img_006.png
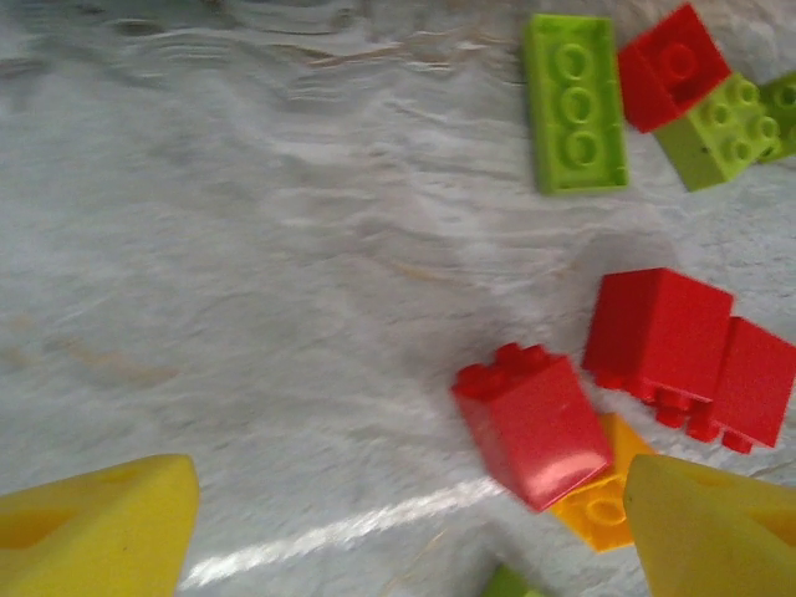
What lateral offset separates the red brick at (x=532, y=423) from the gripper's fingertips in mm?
Right 37 millimeters
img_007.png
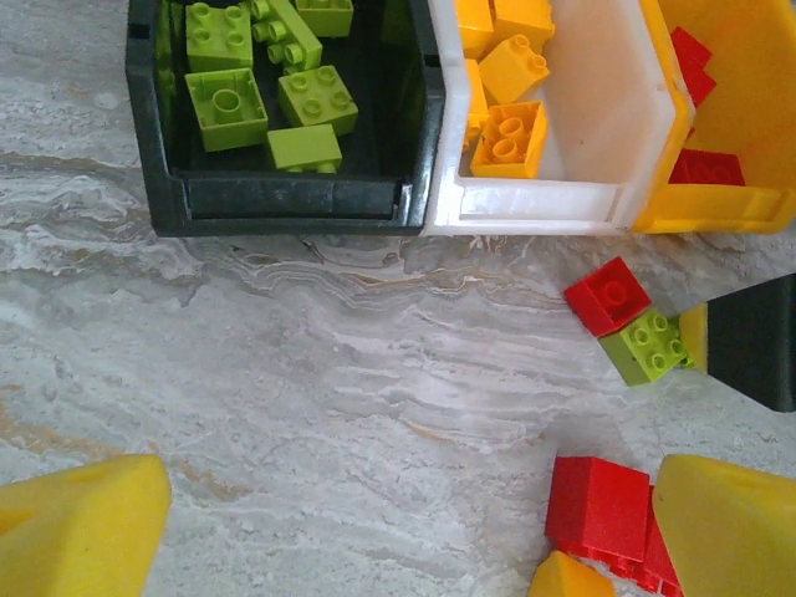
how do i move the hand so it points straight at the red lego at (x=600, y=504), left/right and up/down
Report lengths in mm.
Right 85 millimeters and down 105 millimeters
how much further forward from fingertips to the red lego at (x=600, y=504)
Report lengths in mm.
88 millimeters
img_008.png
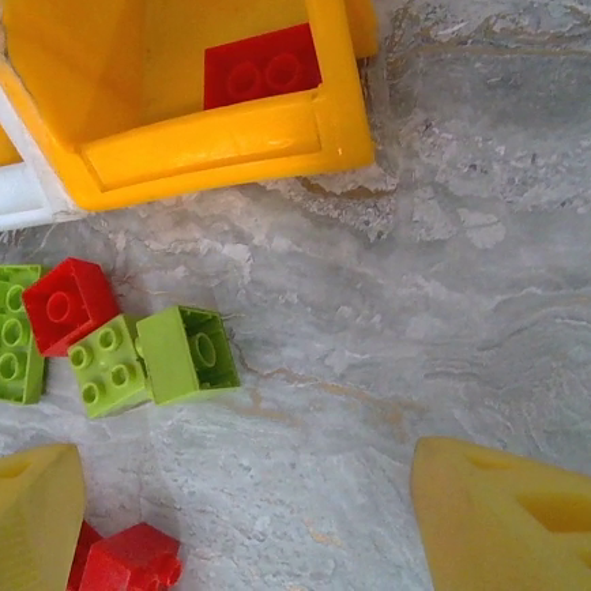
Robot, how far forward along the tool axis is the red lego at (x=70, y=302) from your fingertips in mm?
125 millimeters
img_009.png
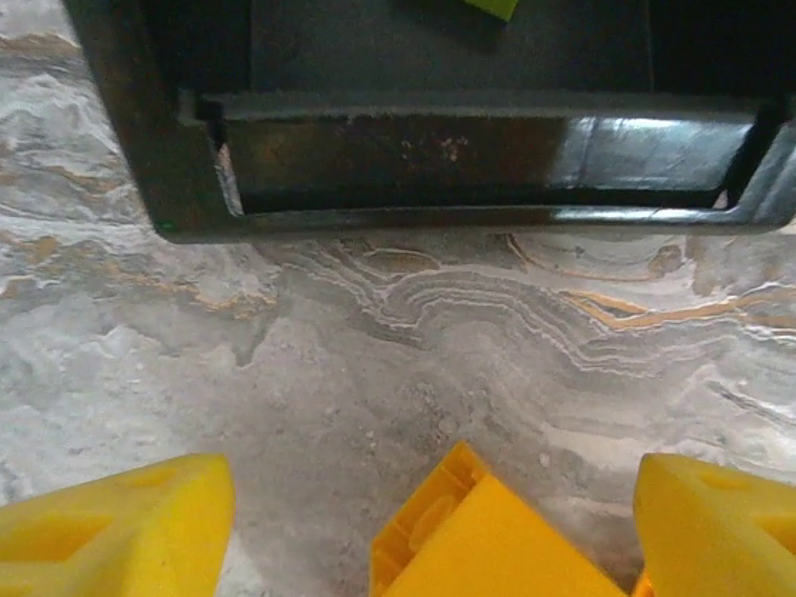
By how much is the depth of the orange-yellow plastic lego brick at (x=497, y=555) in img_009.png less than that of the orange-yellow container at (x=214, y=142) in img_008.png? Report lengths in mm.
86 millimeters
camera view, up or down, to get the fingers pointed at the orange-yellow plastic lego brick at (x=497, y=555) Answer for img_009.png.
Down
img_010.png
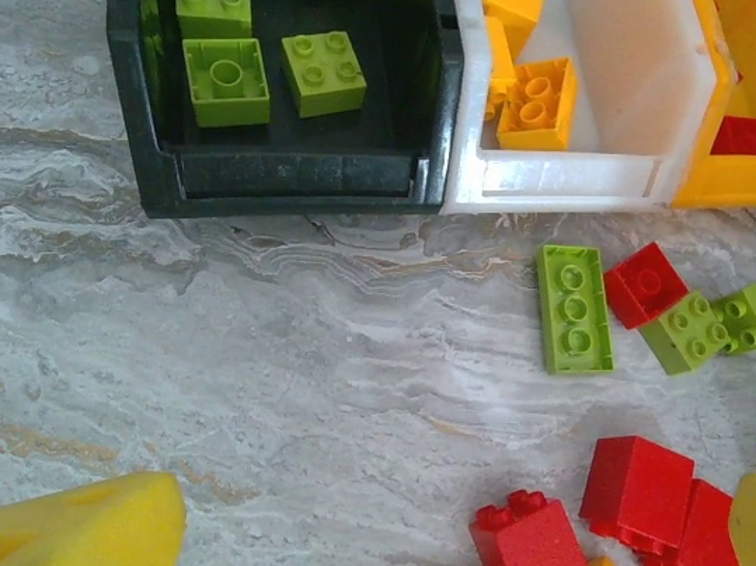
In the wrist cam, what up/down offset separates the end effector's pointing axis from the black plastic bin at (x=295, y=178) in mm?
Up 20 millimeters
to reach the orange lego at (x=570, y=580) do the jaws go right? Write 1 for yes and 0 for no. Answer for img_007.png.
1
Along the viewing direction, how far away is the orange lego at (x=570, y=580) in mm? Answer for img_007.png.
214 millimeters
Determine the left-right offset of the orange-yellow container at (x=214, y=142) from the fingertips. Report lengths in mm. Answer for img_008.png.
Left 10 millimeters
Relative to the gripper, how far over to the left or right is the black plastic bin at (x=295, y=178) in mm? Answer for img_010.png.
Left 65 millimeters
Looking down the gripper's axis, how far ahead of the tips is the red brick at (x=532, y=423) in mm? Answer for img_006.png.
47 millimeters
